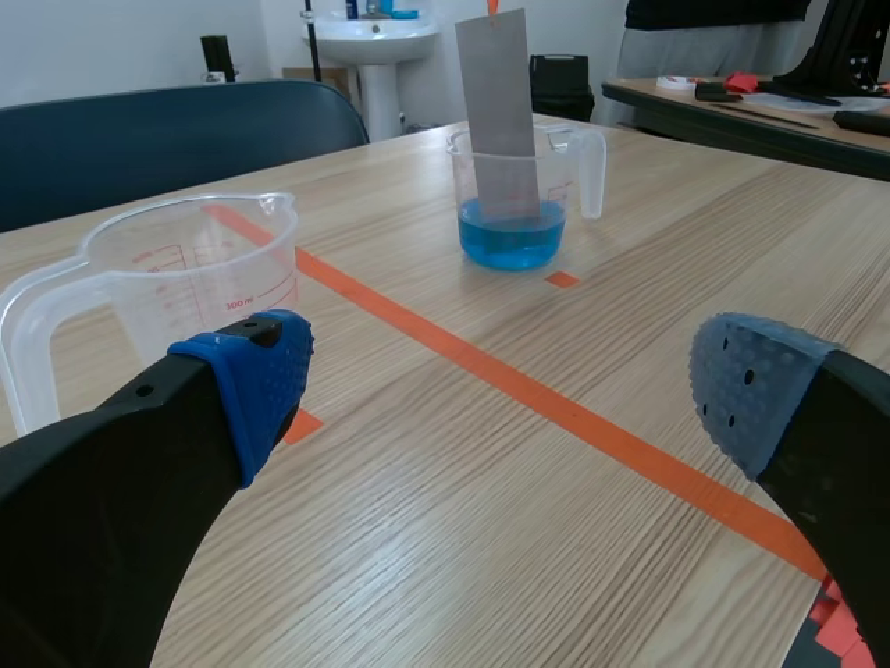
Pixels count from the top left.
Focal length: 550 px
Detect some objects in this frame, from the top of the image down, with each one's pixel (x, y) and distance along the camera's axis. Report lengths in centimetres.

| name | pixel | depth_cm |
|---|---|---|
| white pedestal sink | [376, 48] | 222.5 |
| grey rectangular strip | [492, 52] | 32.5 |
| red crumpled object | [740, 82] | 104.1 |
| dark blue chair | [73, 156] | 56.6 |
| clear plastic measuring cup | [523, 228] | 37.9 |
| blue liquid | [513, 244] | 38.5 |
| clear plastic measuring cup | [170, 272] | 21.1 |

